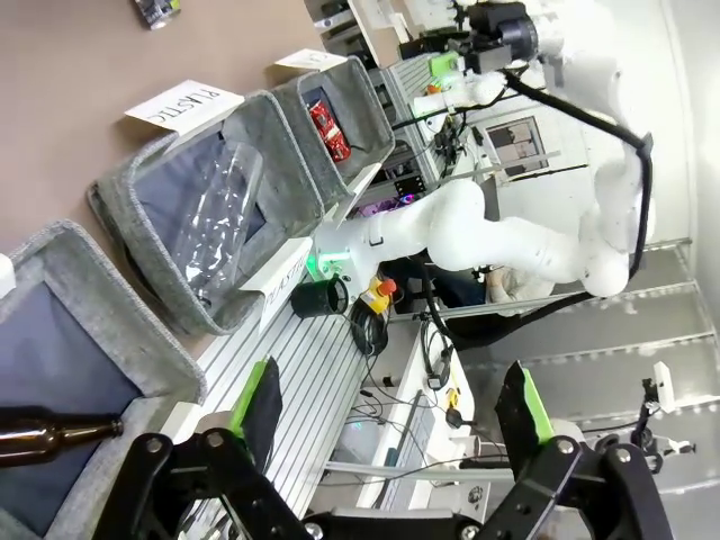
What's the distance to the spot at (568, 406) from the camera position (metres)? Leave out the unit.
2.40
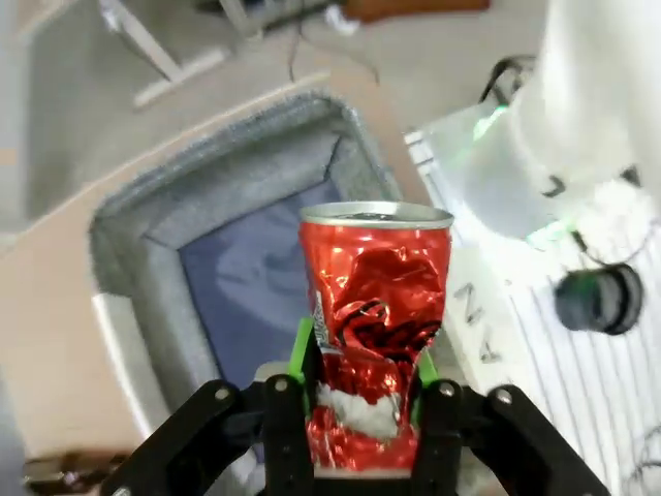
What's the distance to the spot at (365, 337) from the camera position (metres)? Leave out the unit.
0.11
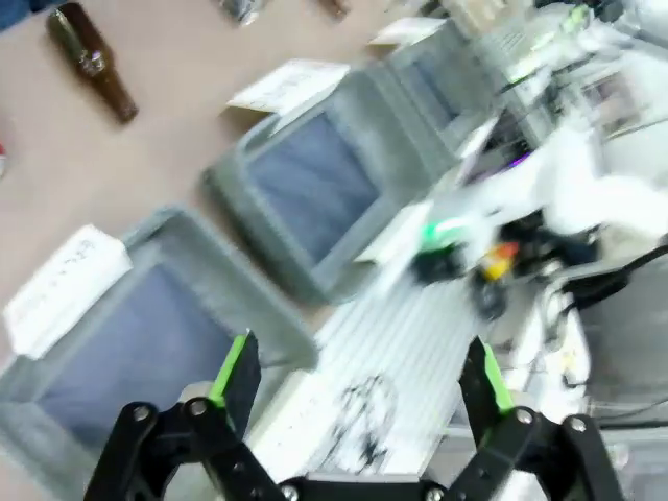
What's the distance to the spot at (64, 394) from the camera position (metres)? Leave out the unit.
0.30
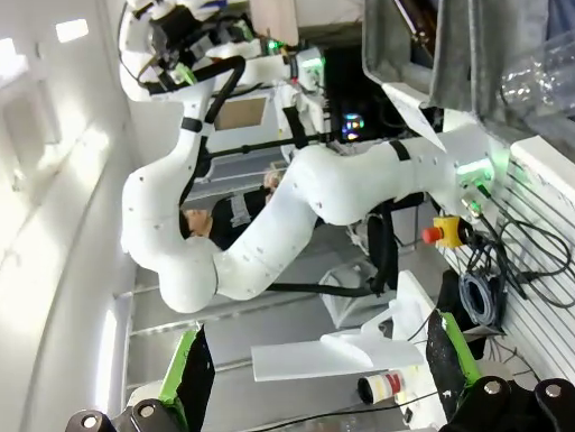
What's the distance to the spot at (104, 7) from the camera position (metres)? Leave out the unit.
4.45
